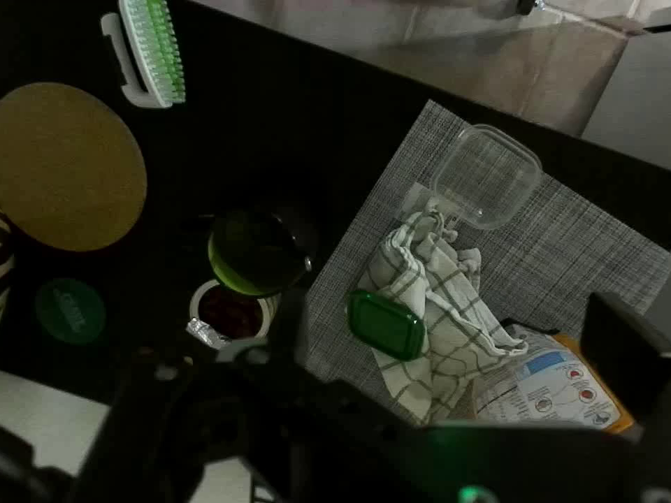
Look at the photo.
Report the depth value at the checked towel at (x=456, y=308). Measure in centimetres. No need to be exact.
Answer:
The depth is 51 cm.
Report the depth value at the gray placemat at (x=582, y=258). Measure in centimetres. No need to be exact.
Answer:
The depth is 54 cm.
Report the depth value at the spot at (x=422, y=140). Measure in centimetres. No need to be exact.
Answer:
The depth is 52 cm.
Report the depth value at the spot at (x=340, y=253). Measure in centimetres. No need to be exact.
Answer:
The depth is 57 cm.
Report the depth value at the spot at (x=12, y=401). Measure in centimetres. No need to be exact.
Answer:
The depth is 64 cm.
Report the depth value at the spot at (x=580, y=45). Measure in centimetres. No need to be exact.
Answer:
The depth is 118 cm.
